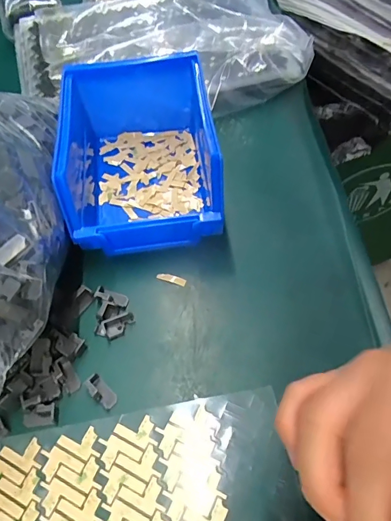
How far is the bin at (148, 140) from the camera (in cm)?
31.0
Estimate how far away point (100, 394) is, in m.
0.24
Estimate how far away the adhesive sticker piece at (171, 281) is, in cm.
29.4
